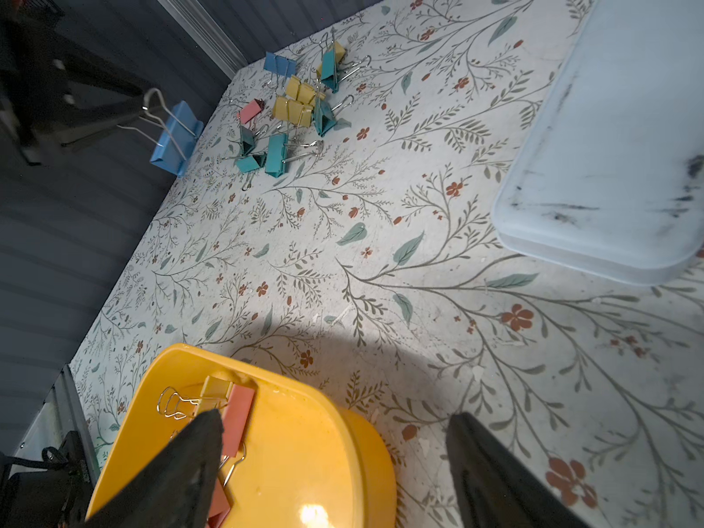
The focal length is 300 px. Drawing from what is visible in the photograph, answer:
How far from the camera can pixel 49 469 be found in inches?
14.51

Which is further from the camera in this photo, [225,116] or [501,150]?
[225,116]

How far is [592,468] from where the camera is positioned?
5.72 inches

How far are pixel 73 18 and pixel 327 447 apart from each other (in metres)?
0.783

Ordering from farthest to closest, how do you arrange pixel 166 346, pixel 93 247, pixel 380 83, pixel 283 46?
pixel 283 46, pixel 93 247, pixel 166 346, pixel 380 83

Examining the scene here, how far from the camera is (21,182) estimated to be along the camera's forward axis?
1.599 feet

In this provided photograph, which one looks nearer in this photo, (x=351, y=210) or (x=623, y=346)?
(x=623, y=346)

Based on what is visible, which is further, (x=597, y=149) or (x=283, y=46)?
(x=283, y=46)

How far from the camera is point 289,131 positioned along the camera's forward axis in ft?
1.444

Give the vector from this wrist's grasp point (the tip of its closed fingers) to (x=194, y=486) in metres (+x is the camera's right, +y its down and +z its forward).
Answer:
(-0.038, 0.006, -0.018)

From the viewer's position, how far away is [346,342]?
0.243 m

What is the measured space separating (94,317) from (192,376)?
0.507 meters

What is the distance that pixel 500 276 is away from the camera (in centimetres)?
20.0

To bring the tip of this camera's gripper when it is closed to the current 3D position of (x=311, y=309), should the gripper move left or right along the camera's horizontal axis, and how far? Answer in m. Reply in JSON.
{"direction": "left", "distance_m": 0.035}

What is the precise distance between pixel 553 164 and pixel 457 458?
0.163 meters

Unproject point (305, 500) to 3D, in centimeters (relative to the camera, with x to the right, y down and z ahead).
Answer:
(-3.3, 15.3, 20.6)

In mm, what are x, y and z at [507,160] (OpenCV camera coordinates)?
(116, -73, 229)

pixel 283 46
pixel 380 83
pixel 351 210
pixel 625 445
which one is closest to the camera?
pixel 625 445

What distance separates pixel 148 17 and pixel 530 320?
0.838 m

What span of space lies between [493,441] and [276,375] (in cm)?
13.3

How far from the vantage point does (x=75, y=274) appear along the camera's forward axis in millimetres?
566

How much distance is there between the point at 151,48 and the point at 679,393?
2.873 feet

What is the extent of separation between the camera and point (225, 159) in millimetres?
537

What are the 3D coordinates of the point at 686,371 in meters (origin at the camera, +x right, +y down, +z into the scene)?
(0.149, 0.045, 0.142)

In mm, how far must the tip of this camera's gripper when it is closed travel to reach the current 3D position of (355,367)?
137

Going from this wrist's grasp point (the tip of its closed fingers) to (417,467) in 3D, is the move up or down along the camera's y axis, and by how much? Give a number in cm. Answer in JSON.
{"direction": "down", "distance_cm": 6.5}

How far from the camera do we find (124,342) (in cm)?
46.7
